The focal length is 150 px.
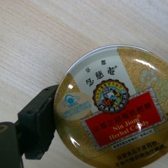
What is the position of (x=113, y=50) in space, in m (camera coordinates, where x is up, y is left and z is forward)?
(0.014, -0.012, 0.062)

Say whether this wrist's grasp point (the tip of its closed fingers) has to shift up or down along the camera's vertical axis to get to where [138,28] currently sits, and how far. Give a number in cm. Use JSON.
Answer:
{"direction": "up", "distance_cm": 4.0}

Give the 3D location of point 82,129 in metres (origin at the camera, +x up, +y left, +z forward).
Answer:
(-0.021, 0.000, 0.071)

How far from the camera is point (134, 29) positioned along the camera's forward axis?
0.09 metres

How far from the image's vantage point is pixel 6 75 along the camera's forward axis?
0.350 ft

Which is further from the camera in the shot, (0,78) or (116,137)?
(0,78)

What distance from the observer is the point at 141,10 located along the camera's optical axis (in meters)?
0.09

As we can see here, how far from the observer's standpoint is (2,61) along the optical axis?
0.10 metres

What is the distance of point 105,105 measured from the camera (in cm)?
6.7

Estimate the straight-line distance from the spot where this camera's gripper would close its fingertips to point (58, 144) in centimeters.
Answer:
5.6

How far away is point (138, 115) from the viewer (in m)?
0.07

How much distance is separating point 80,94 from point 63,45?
0.04 metres

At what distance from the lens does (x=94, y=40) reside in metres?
0.09

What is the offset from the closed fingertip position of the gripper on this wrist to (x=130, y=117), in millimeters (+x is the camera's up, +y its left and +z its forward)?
(-9, 2, -43)

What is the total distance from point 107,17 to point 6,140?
79mm

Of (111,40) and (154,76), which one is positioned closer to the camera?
(154,76)

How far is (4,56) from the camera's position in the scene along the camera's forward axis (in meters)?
0.10

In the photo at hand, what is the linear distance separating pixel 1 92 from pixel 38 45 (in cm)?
4.2

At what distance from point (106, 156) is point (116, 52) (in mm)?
49

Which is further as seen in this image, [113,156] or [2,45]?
[2,45]

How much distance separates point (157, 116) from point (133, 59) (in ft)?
0.09

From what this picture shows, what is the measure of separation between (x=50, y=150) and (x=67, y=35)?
8.4 cm

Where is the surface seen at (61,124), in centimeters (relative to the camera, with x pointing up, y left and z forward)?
(-1.9, 1.0, 7.3)

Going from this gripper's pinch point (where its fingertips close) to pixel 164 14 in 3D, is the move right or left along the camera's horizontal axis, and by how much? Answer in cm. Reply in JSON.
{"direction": "right", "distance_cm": 2.5}

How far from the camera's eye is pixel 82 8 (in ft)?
0.30
